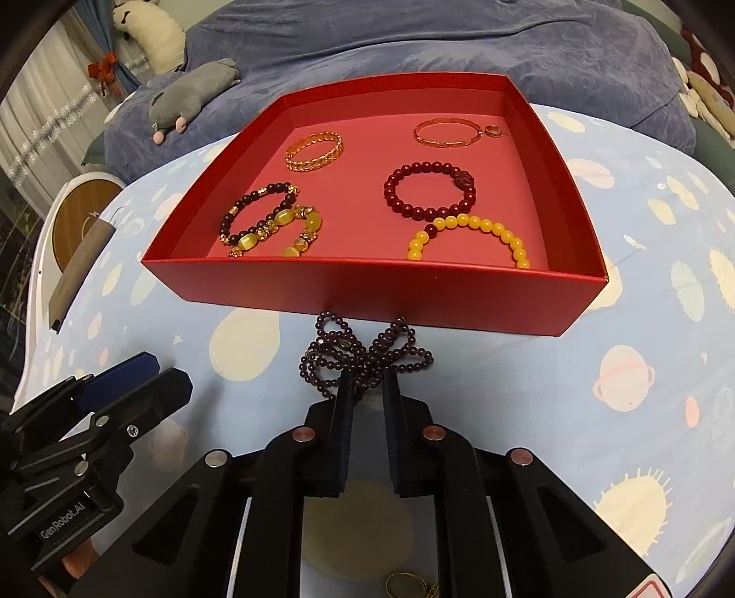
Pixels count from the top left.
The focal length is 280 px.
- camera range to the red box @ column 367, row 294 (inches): 5
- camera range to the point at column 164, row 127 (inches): 27
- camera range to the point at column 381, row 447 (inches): 4
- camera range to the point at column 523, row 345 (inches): 5
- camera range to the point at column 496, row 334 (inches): 5
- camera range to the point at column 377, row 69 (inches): 21
